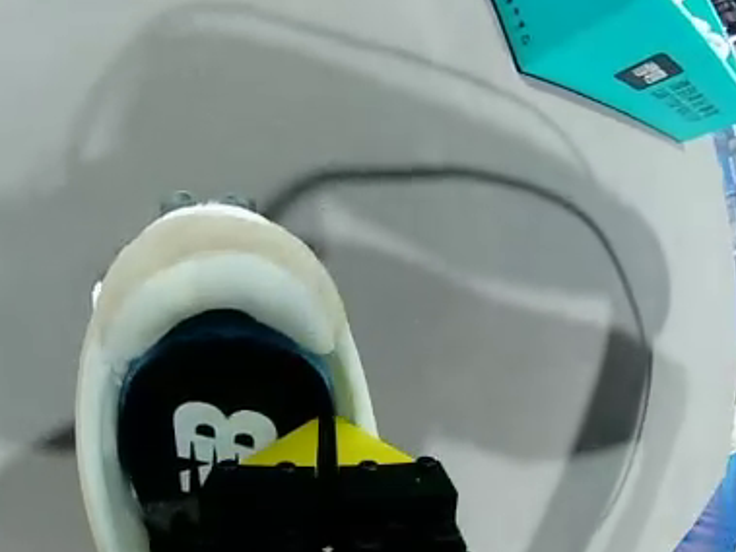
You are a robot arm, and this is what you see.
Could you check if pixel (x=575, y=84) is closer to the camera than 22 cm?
Nope

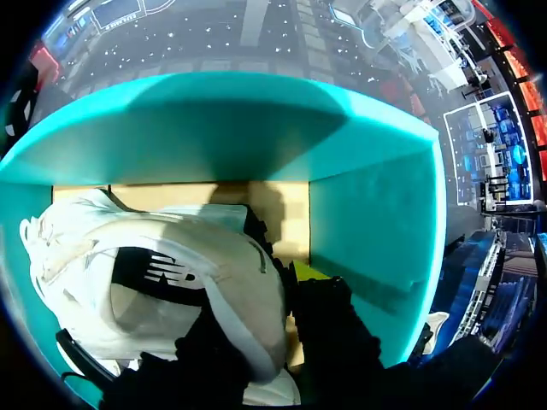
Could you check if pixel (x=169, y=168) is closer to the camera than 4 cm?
Nope

